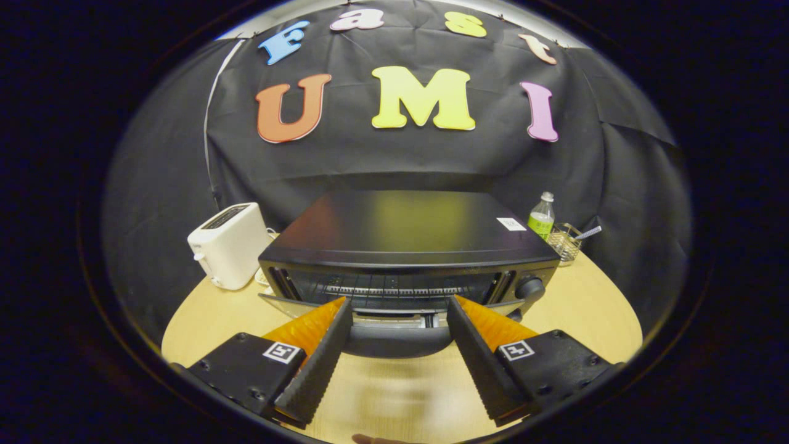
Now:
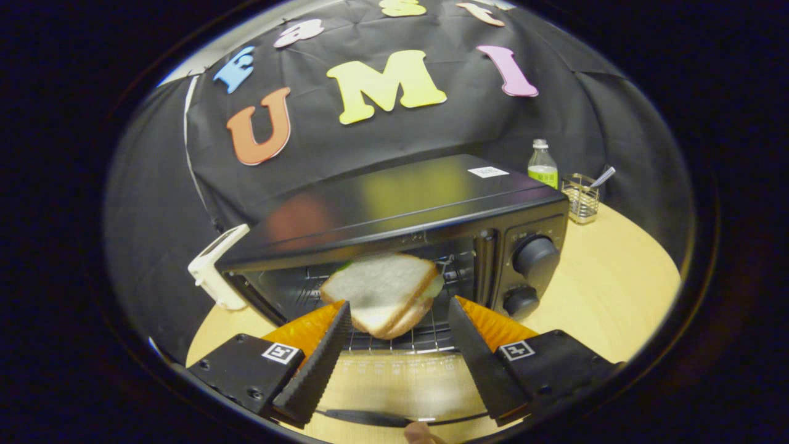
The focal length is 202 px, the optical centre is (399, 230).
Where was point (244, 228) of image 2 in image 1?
[254, 208]
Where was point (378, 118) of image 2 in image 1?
[407, 129]
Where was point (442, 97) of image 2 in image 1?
[471, 125]
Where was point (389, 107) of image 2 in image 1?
[421, 122]
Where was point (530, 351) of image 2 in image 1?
on the gripper
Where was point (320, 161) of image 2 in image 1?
[341, 157]
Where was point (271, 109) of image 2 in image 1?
[307, 92]
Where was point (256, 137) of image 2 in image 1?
[283, 116]
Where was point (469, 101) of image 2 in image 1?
[494, 135]
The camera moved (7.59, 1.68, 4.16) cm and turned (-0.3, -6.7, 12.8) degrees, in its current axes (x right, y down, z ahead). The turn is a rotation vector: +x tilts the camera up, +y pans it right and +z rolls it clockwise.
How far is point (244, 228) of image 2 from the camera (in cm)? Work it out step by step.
Match in image 1: (254, 208)
Lens distortion: too large to triangulate
Depth ~ 38.9 cm
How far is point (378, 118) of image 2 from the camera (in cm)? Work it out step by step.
Match in image 1: (407, 129)
Lens distortion: too large to triangulate
Depth ~ 51.1 cm
